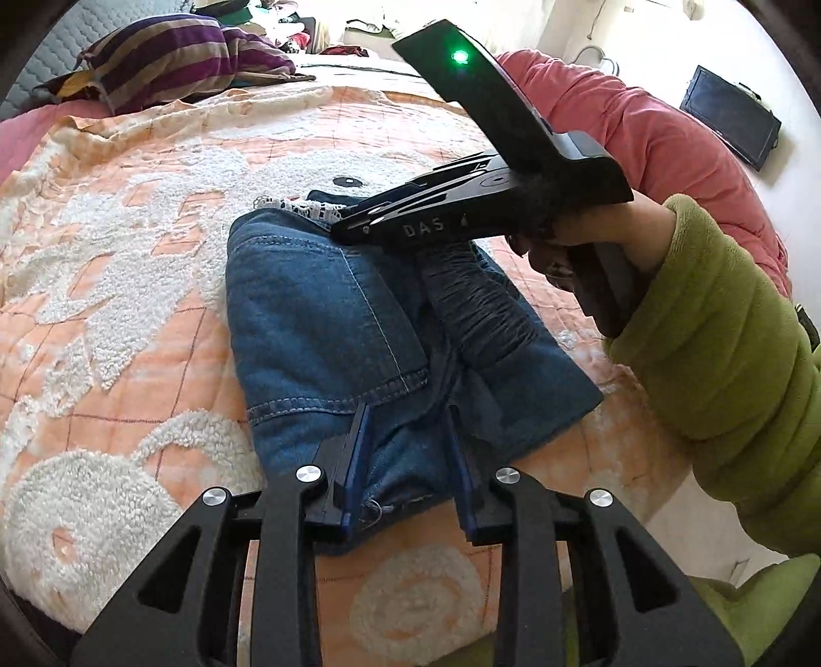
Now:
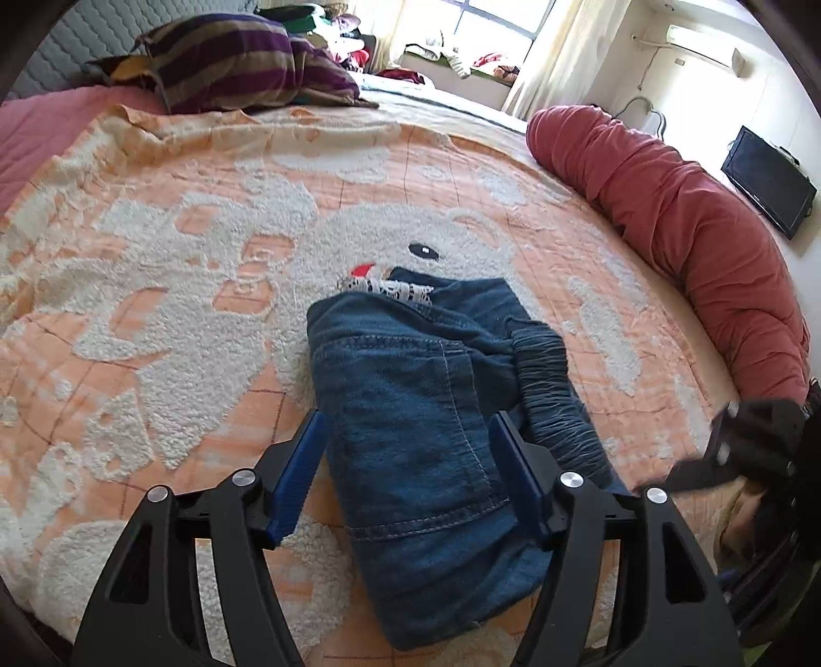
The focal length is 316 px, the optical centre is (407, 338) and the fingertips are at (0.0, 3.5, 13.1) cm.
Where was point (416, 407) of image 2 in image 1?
[318, 289]
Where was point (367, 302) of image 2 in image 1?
[281, 218]
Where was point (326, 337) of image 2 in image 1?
[239, 240]
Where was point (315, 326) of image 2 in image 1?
[232, 237]
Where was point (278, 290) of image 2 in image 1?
[208, 230]
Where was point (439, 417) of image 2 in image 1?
[342, 295]
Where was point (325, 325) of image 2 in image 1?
[240, 233]
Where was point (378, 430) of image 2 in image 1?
[280, 313]
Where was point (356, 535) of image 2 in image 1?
[259, 415]
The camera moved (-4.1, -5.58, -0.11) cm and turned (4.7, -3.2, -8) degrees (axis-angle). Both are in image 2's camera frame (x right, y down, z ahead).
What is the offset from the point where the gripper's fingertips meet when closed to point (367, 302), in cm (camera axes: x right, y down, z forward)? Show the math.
Match in image 1: (281, 218)
Lens distortion: too large to triangulate
Estimated depth ≈ 19.1 cm
Right of the camera = (x - centre x) * depth / focal length = (367 - 407) * 19.1 / 316 = -2.4 cm
Down from the camera = (y - centre y) * depth / focal length = (302 - 338) * 19.1 / 316 = -2.2 cm
From the fingertips = (right, down, depth) - fingertips = (-2.4, -2.2, 19.1) - (0.0, 3.5, 13.1) = (-2.4, -5.7, 6.0) cm
Between the fingers? no
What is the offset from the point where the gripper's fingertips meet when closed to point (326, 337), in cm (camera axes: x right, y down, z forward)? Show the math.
Match in image 1: (239, 240)
Lens distortion: too large to triangulate
Estimated depth ≈ 17.3 cm
Right of the camera = (x - centre x) * depth / focal length = (326 - 407) * 17.3 / 316 = -4.4 cm
Down from the camera = (y - centre y) * depth / focal length = (337 - 338) * 17.3 / 316 = -0.1 cm
From the fingertips = (right, down, depth) - fingertips = (-4.4, -0.1, 17.3) - (0.0, 3.5, 13.1) = (-4.4, -3.6, 4.2) cm
Between the fingers? no
